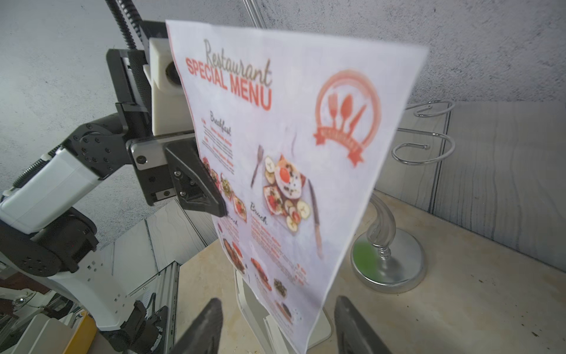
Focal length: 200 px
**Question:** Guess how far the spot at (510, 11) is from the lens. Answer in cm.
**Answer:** I'd estimate 24.2 centimetres.

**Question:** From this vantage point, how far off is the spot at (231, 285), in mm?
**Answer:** Roughly 581 millimetres from the viewpoint.

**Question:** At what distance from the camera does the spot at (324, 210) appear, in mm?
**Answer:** The camera is 70 millimetres from the spot at (324, 210).

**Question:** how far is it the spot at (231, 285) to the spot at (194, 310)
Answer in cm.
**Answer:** Best guess: 12.8 centimetres.

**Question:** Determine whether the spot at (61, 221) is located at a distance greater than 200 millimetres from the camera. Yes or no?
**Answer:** yes

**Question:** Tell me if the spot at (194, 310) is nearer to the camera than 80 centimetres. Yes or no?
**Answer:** yes

